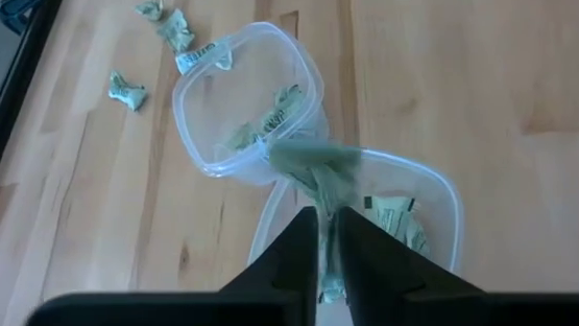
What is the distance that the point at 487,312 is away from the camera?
0.035m

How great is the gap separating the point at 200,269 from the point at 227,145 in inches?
3.32

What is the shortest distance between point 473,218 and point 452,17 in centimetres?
13.6

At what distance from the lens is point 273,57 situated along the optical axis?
272mm

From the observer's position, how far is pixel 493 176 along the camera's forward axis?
17.6cm

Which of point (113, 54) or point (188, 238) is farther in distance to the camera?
point (113, 54)

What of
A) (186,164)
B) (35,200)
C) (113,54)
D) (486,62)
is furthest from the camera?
(113,54)

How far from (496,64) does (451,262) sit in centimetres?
12.0

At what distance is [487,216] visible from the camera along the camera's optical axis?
170 mm

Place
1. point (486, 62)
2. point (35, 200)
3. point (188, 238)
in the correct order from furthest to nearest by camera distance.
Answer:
point (35, 200), point (188, 238), point (486, 62)

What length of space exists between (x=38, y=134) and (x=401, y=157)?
15.05 inches

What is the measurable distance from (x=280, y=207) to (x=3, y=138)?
367 mm

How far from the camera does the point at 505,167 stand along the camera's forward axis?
0.573ft

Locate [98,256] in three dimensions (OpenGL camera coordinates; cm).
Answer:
(-15.1, -7.4, -26.8)

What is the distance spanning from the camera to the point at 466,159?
184 millimetres

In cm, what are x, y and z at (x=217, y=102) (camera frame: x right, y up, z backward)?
(-5.9, 4.9, -27.8)

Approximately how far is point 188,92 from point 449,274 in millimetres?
274

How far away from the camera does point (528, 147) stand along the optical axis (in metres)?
0.174

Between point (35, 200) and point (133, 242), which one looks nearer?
point (133, 242)

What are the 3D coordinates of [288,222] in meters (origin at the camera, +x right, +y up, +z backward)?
(-0.001, -0.037, -0.213)

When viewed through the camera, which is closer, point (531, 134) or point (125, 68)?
point (531, 134)

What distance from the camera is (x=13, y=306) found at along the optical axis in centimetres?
28.5

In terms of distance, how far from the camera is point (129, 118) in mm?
316
